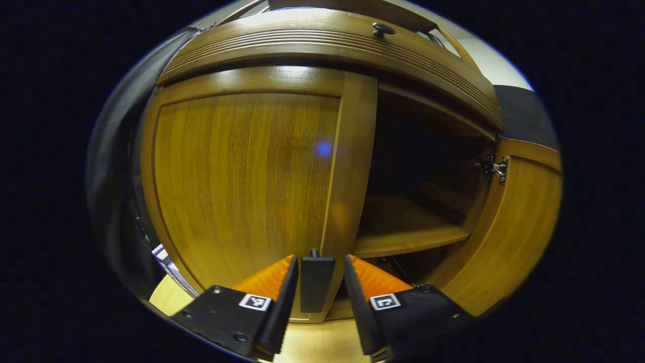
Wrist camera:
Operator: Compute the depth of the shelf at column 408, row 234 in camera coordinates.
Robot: 0.214 m
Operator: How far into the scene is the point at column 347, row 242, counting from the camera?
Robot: 0.153 m
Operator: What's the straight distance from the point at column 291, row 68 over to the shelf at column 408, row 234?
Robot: 0.278 m
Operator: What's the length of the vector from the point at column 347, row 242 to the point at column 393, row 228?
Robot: 0.122 m
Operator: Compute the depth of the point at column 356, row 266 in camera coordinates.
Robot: 0.113 m
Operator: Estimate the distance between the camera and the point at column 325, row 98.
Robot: 0.113 m
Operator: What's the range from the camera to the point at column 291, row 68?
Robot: 0.100 m
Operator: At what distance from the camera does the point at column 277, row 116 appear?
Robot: 0.115 m
